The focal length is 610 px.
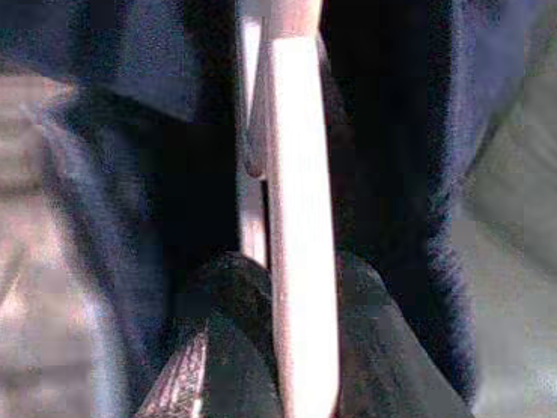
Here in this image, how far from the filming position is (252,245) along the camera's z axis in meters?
0.09

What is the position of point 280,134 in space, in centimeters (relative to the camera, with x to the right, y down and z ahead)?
(0.0, -0.9, 7.2)

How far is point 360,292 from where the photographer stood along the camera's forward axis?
7.3cm

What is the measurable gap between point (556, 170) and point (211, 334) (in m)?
1.07

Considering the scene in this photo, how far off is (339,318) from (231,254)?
0.02 meters

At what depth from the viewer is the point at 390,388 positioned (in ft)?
0.20

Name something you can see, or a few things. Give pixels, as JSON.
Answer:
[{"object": "pink hanger", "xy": [298, 184]}]

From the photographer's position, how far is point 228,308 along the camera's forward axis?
0.233ft

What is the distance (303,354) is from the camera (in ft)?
0.21

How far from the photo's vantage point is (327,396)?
0.06 metres

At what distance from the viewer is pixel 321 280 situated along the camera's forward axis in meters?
0.07

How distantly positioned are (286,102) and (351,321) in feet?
0.09

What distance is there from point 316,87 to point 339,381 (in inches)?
1.36

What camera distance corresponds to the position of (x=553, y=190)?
3.369 feet

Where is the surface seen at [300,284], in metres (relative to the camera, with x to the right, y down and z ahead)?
(0.002, 0.008, 0.066)
